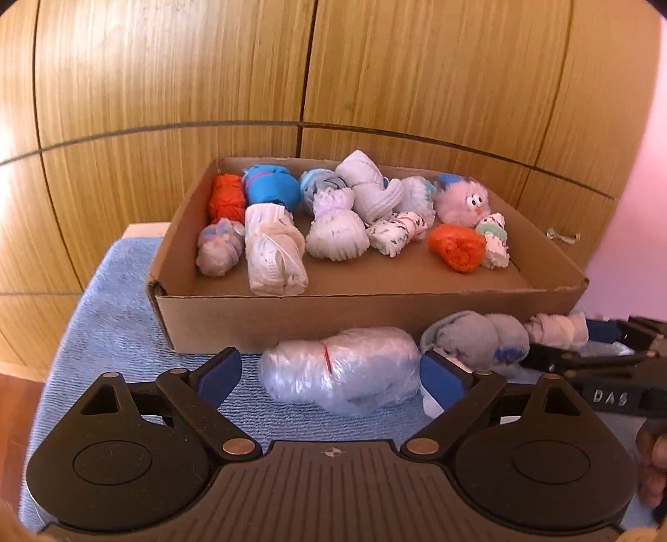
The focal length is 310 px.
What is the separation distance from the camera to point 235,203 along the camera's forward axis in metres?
0.262

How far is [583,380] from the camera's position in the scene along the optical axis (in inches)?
4.68

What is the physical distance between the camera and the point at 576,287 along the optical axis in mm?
196

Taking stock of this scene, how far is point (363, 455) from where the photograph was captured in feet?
0.193

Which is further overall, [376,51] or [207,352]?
[376,51]

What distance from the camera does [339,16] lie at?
0.236m

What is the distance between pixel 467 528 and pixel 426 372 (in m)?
0.084

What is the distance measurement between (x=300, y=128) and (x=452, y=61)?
0.646ft

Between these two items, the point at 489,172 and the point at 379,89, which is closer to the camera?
the point at 379,89

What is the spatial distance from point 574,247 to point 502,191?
279 millimetres

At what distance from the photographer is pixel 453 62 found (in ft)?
0.906

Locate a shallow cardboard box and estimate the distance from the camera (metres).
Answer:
(267,321), 0.162 metres

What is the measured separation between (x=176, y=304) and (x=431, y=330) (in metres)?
0.137

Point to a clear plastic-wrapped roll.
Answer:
[342, 373]

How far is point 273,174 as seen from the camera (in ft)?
0.934

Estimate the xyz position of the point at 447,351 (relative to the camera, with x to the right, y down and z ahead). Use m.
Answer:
(0.062, 0.036, 0.161)

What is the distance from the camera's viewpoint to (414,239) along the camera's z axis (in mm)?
295

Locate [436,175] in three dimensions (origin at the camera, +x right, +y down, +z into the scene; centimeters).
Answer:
(13.0, -13.9, 37.0)

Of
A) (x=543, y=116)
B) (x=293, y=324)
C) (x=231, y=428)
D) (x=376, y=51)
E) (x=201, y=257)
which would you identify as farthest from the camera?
(x=543, y=116)

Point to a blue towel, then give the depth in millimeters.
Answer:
(104,324), 173 millimeters
